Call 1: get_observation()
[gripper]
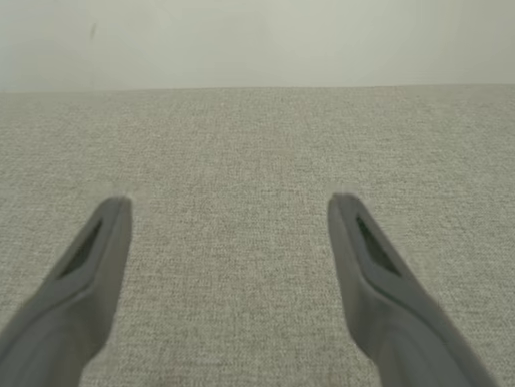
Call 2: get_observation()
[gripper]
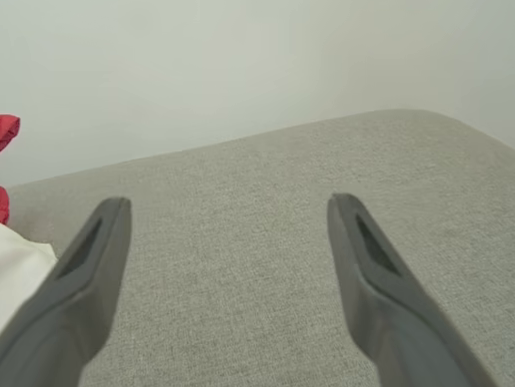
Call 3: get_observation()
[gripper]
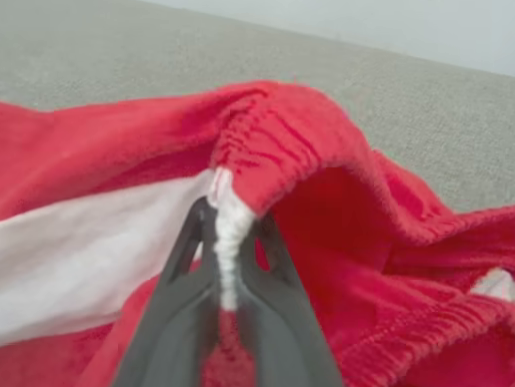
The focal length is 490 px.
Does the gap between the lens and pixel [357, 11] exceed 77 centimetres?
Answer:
No
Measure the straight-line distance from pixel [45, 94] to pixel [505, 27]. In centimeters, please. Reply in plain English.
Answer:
The distance separating pixel [45, 94] and pixel [505, 27] is roughly 44.2 centimetres.
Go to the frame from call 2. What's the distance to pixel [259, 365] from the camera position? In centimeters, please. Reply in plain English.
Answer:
Pixel [259, 365] lies at roughly 23.8 centimetres from the camera.
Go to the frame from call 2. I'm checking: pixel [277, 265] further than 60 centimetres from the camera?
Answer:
No
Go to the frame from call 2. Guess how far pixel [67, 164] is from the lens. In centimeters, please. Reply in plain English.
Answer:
In camera coordinates, pixel [67, 164] has a depth of 63.8 centimetres.
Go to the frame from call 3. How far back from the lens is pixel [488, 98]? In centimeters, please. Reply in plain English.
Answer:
The picture puts pixel [488, 98] at a depth of 33.0 centimetres.
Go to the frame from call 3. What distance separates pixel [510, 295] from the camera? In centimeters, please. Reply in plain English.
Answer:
The range from the camera to pixel [510, 295] is 19.6 centimetres.
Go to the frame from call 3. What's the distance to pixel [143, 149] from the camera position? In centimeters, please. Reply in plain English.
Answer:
Looking through the camera, pixel [143, 149] is about 13.9 centimetres away.
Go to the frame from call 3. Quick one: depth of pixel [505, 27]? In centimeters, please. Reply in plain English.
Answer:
Seen from the camera, pixel [505, 27] lies at a depth of 50.2 centimetres.
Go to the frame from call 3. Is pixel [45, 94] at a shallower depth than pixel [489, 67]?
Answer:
Yes
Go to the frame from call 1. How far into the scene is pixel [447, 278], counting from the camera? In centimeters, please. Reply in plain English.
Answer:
From the lens, pixel [447, 278] is about 19.2 centimetres away.
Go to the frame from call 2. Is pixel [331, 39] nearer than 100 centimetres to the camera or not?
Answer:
Yes
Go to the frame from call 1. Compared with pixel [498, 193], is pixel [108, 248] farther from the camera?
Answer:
No
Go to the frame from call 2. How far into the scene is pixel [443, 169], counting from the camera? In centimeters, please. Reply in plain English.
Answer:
The distance from the camera to pixel [443, 169] comes out to 39.2 centimetres.
